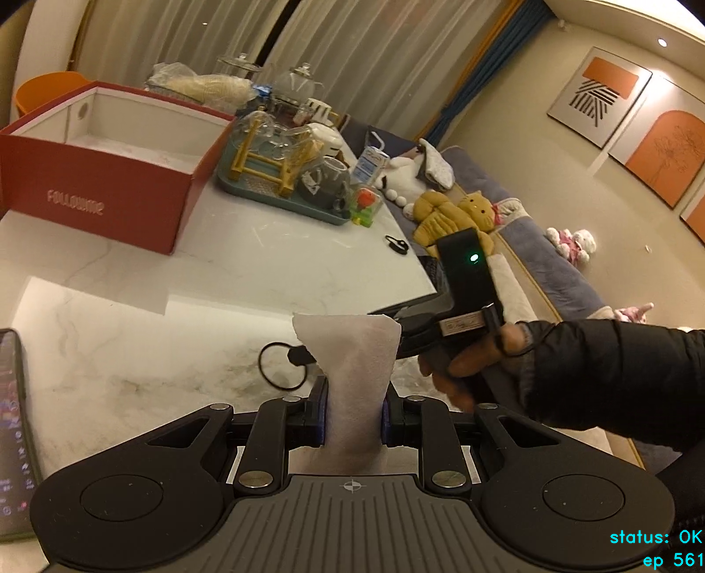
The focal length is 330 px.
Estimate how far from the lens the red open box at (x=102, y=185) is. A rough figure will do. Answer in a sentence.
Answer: The depth of the red open box at (x=102, y=185) is 26 centimetres.
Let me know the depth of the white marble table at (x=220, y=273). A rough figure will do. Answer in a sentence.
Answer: The white marble table at (x=220, y=273) sits 37 centimetres from the camera.
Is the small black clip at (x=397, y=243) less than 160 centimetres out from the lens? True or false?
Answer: True
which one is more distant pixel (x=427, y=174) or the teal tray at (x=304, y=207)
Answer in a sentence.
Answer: Measured from the camera, the farther of pixel (x=427, y=174) and the teal tray at (x=304, y=207) is pixel (x=427, y=174).
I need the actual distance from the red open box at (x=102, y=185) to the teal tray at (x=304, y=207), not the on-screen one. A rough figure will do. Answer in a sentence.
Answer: The distance of the red open box at (x=102, y=185) from the teal tray at (x=304, y=207) is about 35 centimetres.
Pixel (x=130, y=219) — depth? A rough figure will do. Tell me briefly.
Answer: The camera depth at pixel (x=130, y=219) is 30 centimetres.
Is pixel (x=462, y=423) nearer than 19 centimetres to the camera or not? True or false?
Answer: True
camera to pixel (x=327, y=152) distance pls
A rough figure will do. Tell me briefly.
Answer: The distance between the lens and pixel (x=327, y=152) is 67 centimetres.
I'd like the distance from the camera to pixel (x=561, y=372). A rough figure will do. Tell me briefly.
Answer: In camera coordinates, pixel (x=561, y=372) has a depth of 26 centimetres.
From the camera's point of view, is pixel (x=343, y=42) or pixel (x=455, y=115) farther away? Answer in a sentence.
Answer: Between pixel (x=343, y=42) and pixel (x=455, y=115), the one that lies farther from the camera is pixel (x=455, y=115).
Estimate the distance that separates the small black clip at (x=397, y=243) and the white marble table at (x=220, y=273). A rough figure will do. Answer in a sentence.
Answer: The segment joining the small black clip at (x=397, y=243) and the white marble table at (x=220, y=273) has a length of 41 centimetres.
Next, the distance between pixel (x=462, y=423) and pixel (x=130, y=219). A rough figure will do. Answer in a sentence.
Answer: Pixel (x=130, y=219) lies at a distance from pixel (x=462, y=423) of about 37 centimetres.
